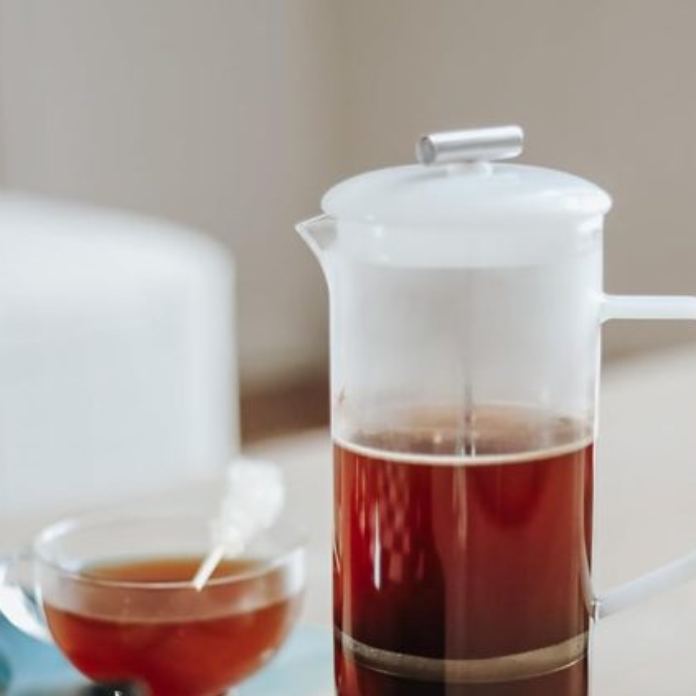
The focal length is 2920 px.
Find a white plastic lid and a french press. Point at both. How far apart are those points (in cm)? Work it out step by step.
White plastic lid: at (464, 203), depth ~ 88.3 cm
French press: at (472, 503), depth ~ 90.1 cm
Offset across the image ~ 9.1 cm
Depth offset = 90.1 - 88.3 = 1.8 cm
Total distance = sqrt(offset across the image**2 + depth offset**2) = sqrt(9.1**2 + 1.8**2) = 9.3 cm
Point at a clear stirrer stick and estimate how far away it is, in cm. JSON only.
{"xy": [243, 512], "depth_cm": 116.1}
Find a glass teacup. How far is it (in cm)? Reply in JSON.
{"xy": [154, 604], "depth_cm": 103.7}
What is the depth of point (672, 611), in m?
1.20
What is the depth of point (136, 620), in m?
1.04
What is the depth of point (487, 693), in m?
0.92
